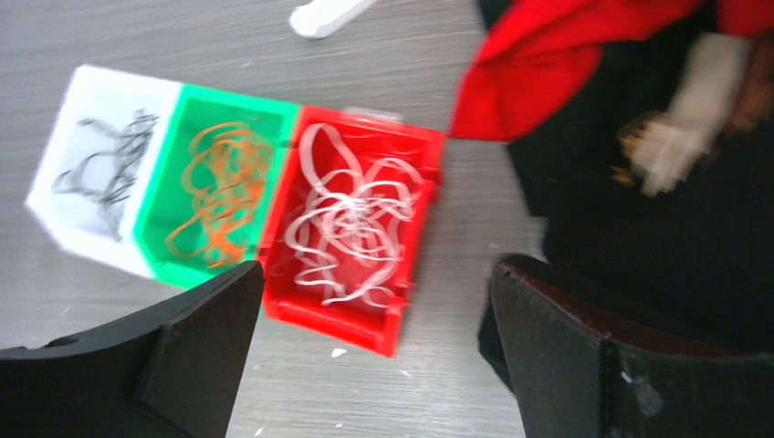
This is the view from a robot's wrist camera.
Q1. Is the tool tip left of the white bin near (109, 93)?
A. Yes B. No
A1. B

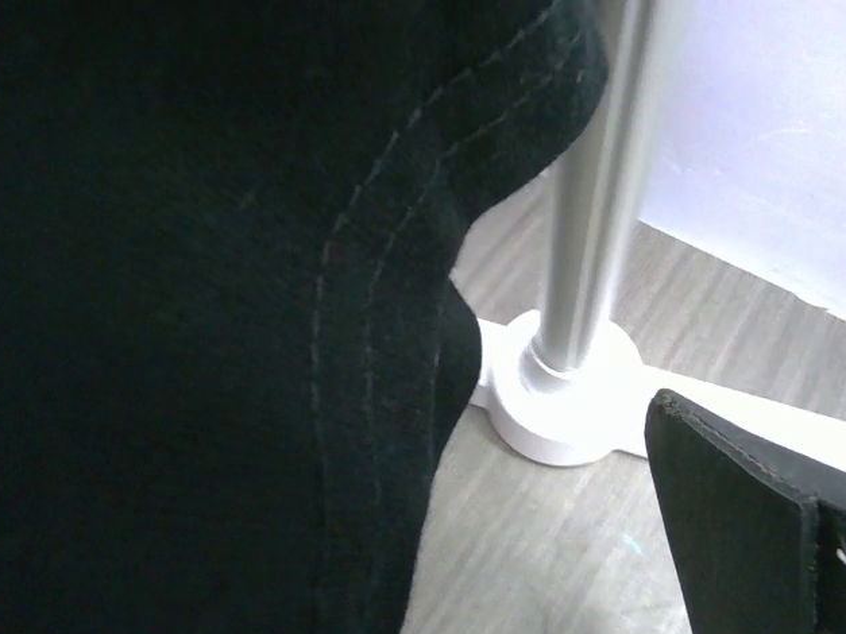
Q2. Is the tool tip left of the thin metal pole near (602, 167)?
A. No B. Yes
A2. B

